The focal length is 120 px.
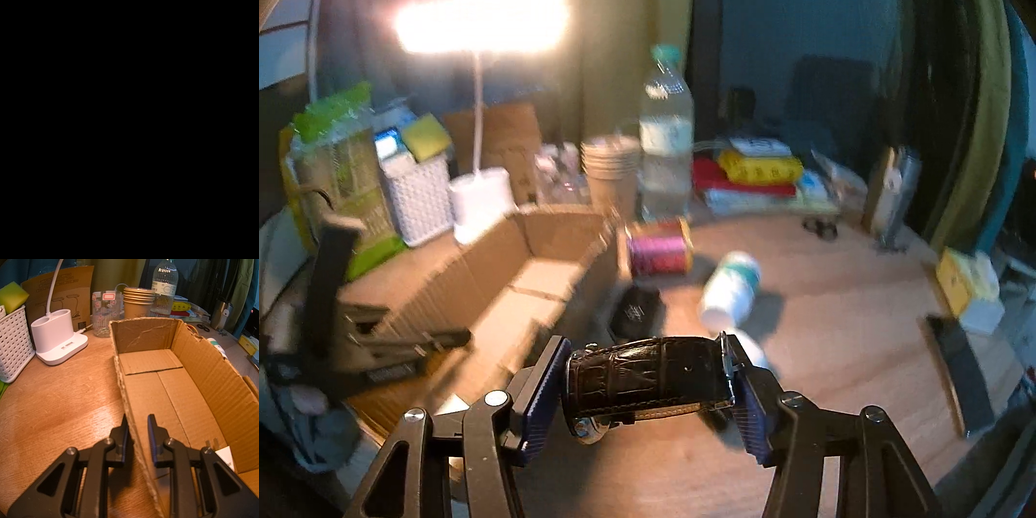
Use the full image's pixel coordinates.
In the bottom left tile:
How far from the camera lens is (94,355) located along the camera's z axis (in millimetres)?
210

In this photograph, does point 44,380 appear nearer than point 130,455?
No

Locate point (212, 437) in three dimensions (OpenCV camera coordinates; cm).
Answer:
(10.4, 6.3, 12.0)

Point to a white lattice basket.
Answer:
(6, 344)

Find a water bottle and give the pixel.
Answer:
(164, 289)

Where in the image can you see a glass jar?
(104, 314)

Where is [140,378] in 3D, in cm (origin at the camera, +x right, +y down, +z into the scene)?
(1.7, -1.5, 17.9)

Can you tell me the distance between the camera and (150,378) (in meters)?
0.179

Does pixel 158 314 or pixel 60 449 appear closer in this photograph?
pixel 60 449

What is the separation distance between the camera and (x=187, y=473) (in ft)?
0.155

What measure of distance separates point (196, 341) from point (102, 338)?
19.4 cm

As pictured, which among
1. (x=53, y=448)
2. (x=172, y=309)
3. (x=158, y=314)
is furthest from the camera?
(x=172, y=309)

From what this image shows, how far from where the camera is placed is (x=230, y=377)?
107 mm

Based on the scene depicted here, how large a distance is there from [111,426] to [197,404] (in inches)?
4.69

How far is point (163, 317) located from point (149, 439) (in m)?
0.297

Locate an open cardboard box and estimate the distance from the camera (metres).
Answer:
[178, 386], 0.172 metres

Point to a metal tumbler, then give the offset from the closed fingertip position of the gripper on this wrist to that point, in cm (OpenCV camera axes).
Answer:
[221, 314], offset (38.1, -35.8, 20.9)

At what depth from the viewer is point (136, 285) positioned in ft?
1.053

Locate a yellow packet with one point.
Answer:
(249, 344)

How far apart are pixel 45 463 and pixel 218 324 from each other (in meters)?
0.675

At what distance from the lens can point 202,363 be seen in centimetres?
15.3

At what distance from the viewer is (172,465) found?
6.2cm

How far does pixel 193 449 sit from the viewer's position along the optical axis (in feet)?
0.225
